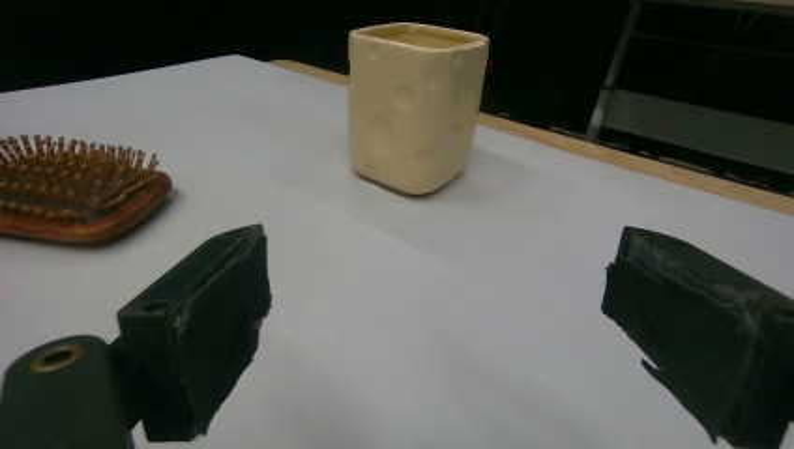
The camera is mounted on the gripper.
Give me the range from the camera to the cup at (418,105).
It's roughly 27.0 centimetres from the lens.
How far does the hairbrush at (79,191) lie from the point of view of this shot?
The depth is 24.7 centimetres.
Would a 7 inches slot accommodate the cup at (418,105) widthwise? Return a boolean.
True
